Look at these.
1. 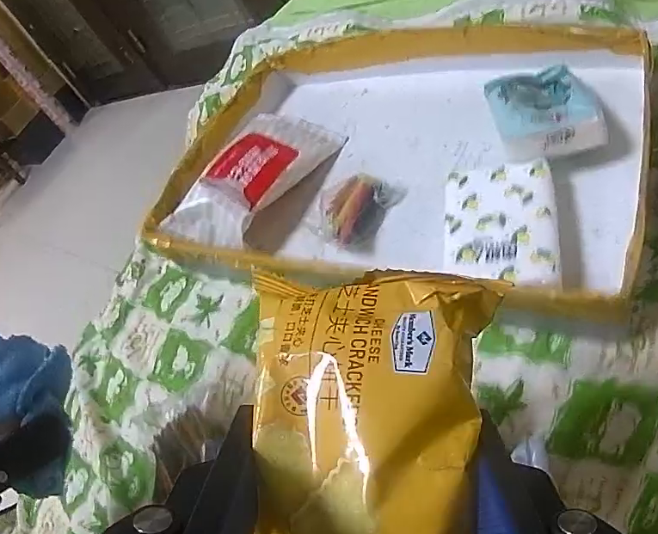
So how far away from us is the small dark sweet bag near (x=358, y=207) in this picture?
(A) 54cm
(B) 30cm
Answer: B
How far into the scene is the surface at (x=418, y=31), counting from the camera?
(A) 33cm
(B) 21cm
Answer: A
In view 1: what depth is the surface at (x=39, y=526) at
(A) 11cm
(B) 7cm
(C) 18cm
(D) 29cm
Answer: D
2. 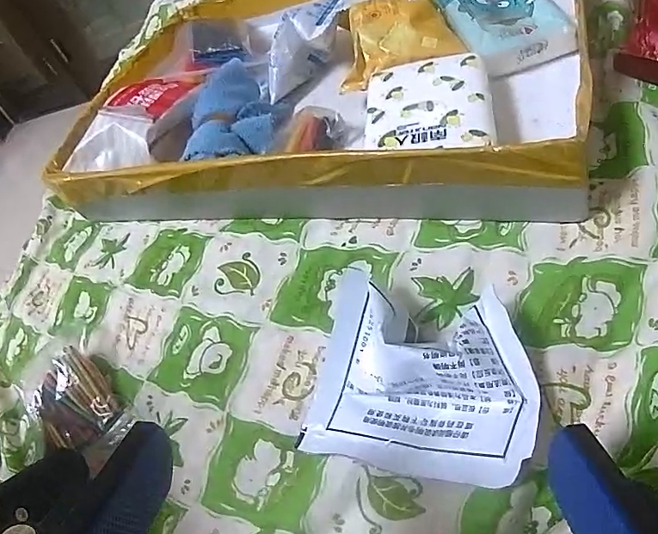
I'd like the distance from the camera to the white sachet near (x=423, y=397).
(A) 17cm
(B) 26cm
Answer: A
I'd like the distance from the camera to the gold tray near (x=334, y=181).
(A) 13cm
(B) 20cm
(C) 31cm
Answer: B
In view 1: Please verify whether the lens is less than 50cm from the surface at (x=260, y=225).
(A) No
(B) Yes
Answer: B
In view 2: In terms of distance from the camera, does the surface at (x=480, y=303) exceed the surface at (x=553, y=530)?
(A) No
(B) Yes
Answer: B
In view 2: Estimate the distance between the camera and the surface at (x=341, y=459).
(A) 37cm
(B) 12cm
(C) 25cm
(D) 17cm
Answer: D
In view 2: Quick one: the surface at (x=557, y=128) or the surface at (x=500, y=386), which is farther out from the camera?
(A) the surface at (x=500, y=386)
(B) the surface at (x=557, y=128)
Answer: B
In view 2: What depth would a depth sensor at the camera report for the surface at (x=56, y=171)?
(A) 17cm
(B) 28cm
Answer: B
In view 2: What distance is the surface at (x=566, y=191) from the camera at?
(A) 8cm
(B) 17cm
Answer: B
